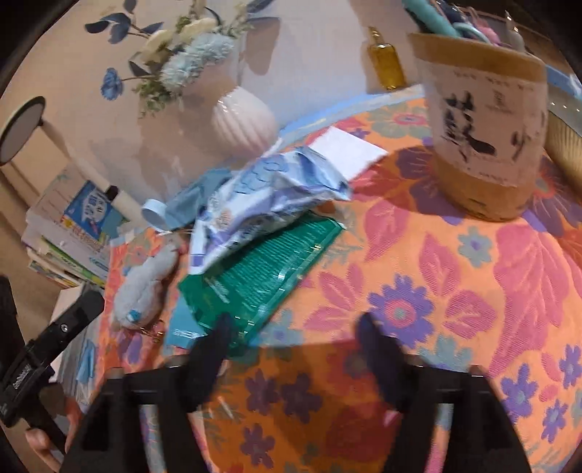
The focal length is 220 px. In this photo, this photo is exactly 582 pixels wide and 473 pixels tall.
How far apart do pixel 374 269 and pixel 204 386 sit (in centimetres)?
12.0

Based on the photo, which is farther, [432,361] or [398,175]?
[398,175]

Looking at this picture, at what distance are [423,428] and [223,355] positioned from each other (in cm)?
9.0

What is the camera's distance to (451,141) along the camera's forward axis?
0.097 meters

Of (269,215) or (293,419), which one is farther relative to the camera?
(269,215)

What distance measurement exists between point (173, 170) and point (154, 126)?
118 millimetres

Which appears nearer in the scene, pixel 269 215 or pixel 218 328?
pixel 218 328

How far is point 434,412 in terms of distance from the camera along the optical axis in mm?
45

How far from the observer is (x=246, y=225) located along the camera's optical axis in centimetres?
14.7

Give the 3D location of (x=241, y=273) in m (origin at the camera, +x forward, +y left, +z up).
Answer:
(0.164, 0.039, -0.012)

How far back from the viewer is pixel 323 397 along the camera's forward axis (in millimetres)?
111

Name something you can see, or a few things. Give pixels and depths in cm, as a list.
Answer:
- blue-white bag (262, 197): 14.2 cm
- green packet (262, 269): 16.2 cm

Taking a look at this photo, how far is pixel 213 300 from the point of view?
16.2cm

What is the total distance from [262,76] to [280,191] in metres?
0.321

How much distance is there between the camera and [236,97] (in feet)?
0.799

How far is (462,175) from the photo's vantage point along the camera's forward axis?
0.106 meters

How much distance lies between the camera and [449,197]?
0.134 meters

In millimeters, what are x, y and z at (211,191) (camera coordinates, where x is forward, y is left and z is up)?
(212, 85, 68)
